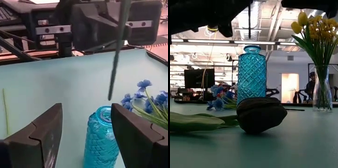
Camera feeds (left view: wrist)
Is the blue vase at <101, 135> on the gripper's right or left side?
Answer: right
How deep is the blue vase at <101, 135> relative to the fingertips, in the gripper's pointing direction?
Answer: 0.058 m
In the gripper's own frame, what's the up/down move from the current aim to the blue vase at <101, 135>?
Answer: down 0.070 m
